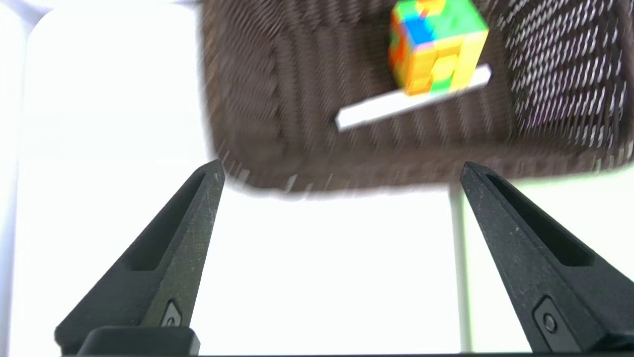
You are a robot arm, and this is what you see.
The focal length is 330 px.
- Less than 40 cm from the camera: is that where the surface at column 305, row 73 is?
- Yes.
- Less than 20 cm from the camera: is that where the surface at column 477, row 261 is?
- No.
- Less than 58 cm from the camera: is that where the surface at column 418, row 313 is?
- Yes.
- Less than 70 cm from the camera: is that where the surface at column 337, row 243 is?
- Yes.
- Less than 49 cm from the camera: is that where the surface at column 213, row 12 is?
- Yes.
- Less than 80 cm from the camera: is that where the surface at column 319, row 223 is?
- Yes.
